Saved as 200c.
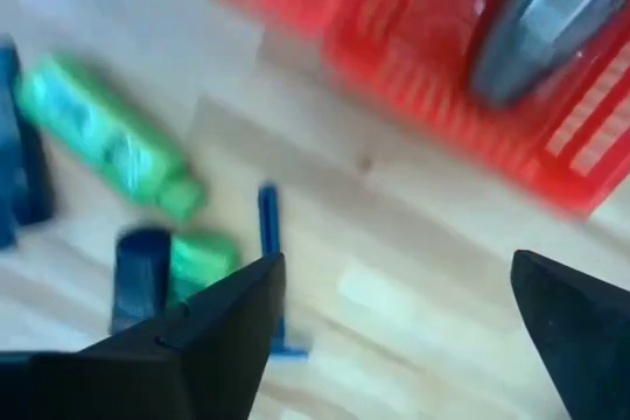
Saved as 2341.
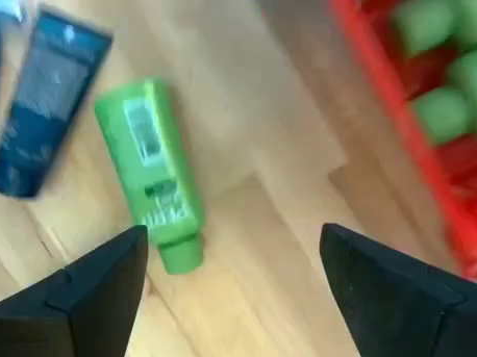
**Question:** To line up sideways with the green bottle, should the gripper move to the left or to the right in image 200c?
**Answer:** Left

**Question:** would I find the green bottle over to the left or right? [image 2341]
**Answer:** Left

